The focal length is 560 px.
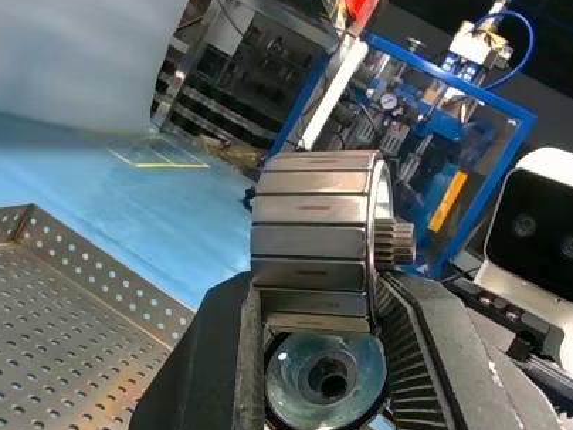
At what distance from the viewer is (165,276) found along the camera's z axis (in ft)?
1.986

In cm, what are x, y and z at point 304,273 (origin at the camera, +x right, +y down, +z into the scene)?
(0.3, 1.0, 9.7)

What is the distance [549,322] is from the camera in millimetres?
201

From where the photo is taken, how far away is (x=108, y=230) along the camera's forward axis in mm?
637

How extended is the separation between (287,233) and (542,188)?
0.424ft

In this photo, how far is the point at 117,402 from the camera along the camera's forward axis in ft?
1.205

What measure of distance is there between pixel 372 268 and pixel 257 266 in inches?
0.78

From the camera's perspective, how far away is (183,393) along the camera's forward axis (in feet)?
0.223

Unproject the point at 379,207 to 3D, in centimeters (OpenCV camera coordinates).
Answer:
(1.7, -0.1, 10.2)

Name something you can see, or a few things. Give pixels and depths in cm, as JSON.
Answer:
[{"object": "blue-framed machine", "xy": [455, 81], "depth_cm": 142.6}]

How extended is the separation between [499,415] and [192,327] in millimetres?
43

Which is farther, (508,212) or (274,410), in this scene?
(508,212)

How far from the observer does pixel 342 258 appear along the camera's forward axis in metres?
0.094

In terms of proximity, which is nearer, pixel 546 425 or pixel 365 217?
pixel 546 425

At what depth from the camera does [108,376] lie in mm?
386

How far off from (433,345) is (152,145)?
1.157 meters

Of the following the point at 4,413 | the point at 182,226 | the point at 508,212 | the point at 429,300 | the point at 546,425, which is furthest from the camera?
the point at 182,226

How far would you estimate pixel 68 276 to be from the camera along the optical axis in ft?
1.578
